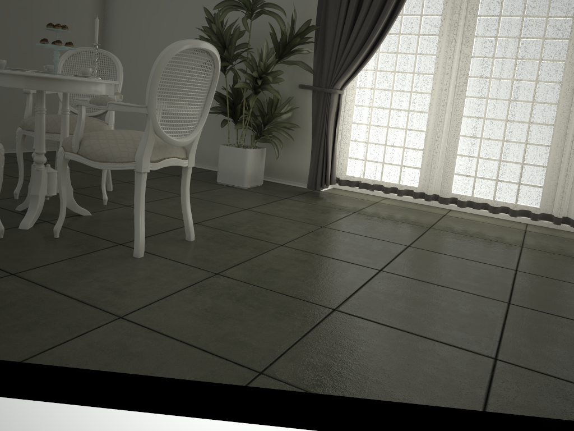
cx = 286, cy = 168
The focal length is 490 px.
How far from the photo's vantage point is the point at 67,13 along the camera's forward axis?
17.8 feet

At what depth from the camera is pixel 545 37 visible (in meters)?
3.64

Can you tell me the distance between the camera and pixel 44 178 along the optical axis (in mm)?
2780

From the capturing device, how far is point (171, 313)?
1.83 meters

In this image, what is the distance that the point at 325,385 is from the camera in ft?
4.81

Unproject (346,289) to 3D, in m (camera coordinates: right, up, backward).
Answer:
(0.27, -0.55, -2.24)

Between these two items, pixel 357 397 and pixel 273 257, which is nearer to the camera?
pixel 357 397

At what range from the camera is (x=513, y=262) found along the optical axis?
2.95 meters

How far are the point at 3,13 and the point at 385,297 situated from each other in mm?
4613

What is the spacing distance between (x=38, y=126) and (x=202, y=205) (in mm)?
1266

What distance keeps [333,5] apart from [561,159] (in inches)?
86.3

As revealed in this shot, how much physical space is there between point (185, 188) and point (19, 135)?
1.30m

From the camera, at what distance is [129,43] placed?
5.69 meters

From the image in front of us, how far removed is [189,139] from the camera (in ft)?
8.26

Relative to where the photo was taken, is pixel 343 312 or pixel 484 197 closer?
pixel 343 312

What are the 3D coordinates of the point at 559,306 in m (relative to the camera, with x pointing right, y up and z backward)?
(1.27, -0.64, -2.30)

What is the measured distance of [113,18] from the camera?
5.77 meters

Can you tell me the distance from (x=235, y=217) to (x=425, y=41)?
2136mm

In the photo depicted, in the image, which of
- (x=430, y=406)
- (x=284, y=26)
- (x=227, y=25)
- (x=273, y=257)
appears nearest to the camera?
(x=430, y=406)

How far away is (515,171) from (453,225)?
0.67m

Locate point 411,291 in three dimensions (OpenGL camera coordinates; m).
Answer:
(0.58, -0.57, -2.30)

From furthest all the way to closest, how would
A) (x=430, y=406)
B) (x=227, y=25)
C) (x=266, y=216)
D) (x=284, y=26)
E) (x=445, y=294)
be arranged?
(x=227, y=25) → (x=284, y=26) → (x=266, y=216) → (x=445, y=294) → (x=430, y=406)

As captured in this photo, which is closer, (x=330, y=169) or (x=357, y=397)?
(x=357, y=397)
